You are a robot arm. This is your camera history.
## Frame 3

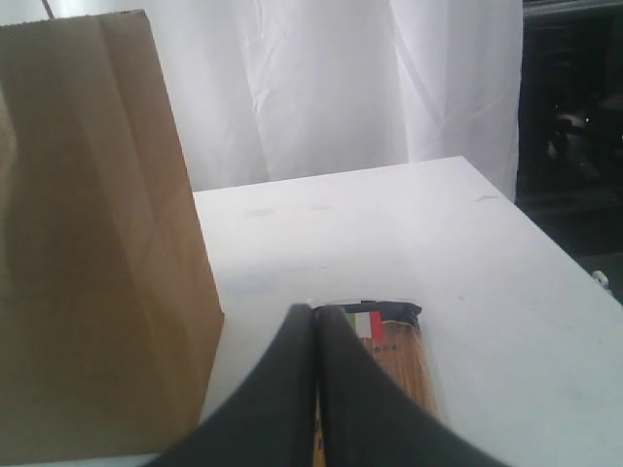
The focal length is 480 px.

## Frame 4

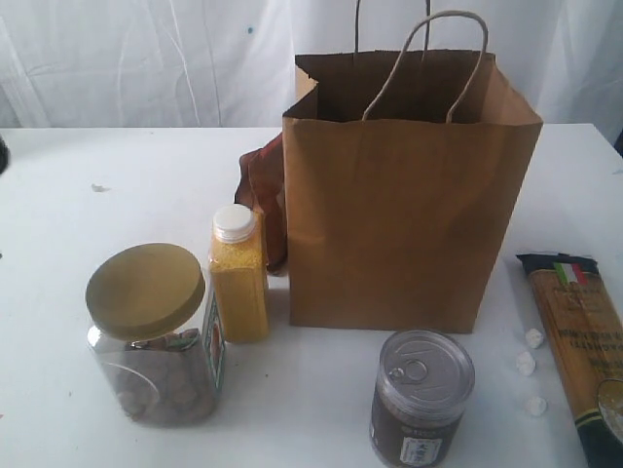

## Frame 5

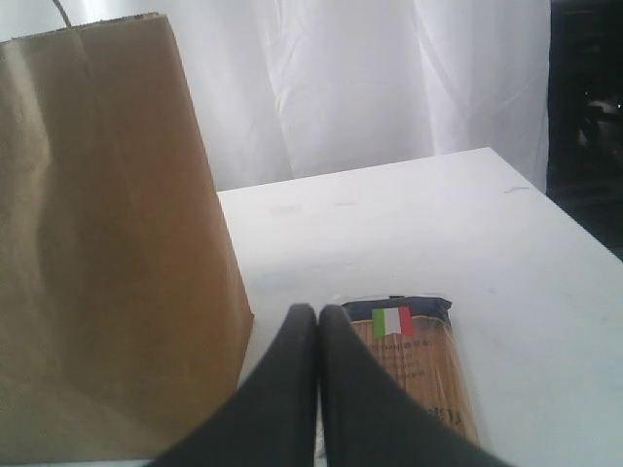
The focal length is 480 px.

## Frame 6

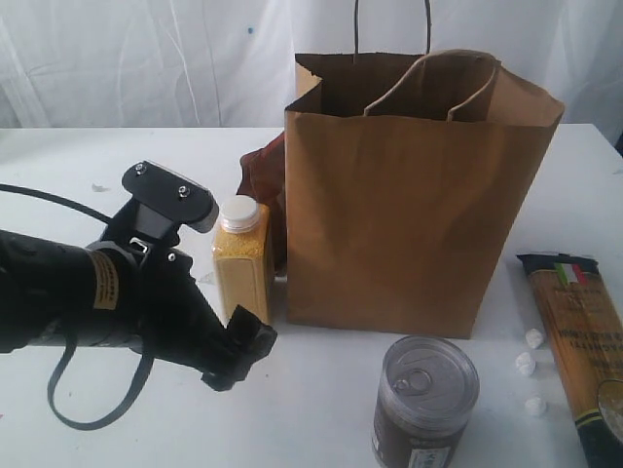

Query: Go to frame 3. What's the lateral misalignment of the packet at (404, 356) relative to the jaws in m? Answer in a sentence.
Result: Measured left/right from the fingertips, the packet at (404, 356) sits 0.068m right.
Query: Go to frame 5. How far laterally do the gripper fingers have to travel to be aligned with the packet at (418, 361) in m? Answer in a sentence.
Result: Compared with the fingertips, the packet at (418, 361) sits off to the side by 0.076m right.
